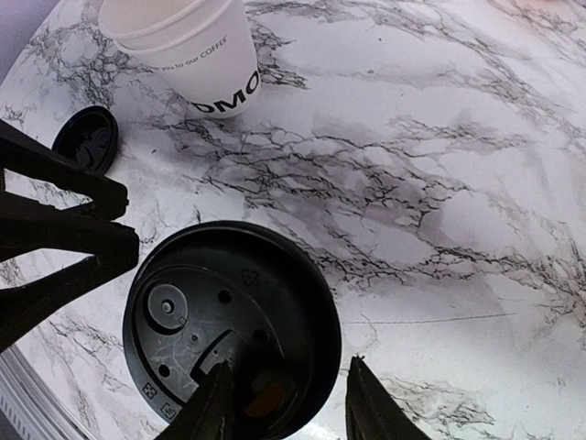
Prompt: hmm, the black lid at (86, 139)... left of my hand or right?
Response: left

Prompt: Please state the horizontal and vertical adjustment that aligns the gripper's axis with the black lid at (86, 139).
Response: left by 8.2 in, then up by 1.5 in

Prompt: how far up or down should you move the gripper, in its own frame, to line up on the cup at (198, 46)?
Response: up by 4.2 in

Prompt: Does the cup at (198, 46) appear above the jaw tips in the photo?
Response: yes

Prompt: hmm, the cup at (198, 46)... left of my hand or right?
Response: left

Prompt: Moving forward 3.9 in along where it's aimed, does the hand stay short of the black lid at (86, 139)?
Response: yes

